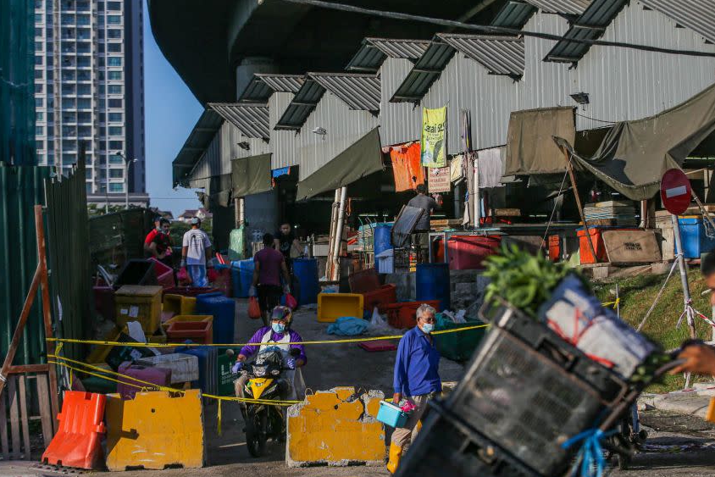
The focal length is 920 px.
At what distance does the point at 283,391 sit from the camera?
10.7m

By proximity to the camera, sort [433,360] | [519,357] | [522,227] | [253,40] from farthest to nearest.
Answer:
[253,40] → [522,227] → [433,360] → [519,357]

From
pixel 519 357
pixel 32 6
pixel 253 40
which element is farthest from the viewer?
pixel 253 40

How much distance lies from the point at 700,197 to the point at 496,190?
7.06 metres

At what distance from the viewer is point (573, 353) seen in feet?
12.4

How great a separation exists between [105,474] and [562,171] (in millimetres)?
12518

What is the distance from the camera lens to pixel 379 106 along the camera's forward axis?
28.0 metres

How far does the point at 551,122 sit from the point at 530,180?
135 cm

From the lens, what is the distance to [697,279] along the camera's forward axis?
16.2m

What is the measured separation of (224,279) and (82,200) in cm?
880

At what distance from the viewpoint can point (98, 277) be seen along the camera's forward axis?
59.8 feet

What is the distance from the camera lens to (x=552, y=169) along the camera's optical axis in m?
19.5

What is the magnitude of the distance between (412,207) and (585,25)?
5.45 m

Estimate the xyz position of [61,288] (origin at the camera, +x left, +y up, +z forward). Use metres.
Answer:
(3.57, -0.60, 11.13)

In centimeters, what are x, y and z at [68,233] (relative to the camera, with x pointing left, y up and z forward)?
(394, 7, 1259)

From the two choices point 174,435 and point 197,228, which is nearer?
point 174,435

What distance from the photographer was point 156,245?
855 inches

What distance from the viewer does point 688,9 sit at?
1791 centimetres

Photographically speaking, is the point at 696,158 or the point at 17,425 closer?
the point at 17,425

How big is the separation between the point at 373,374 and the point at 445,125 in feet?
36.7

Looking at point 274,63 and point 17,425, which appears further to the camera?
point 274,63

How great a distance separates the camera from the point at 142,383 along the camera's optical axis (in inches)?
428

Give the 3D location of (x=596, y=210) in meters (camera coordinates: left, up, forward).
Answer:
(-5.16, 0.60, 19.82)
